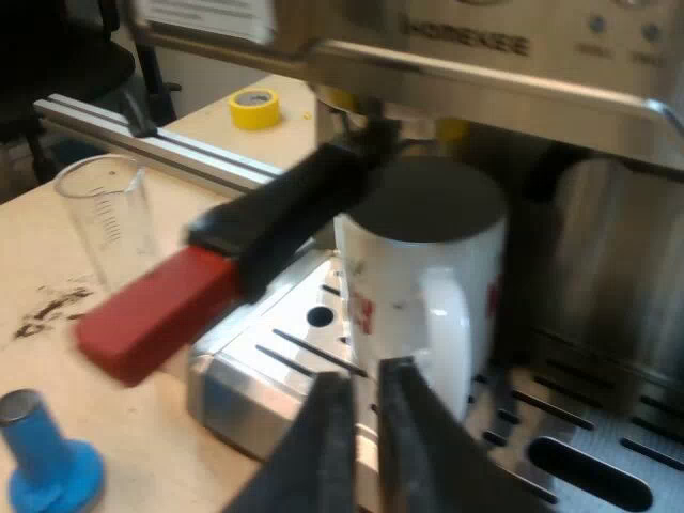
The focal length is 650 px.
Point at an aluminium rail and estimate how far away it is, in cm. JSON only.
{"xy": [160, 144], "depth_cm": 65.0}
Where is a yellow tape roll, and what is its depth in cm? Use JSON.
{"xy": [254, 107], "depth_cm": 71.8}
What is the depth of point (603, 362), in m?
0.355
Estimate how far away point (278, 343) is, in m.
0.373
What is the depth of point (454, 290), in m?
0.279
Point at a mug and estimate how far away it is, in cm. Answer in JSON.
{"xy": [422, 267], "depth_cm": 28.7}
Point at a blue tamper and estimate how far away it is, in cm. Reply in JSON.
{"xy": [43, 462], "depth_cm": 34.0}
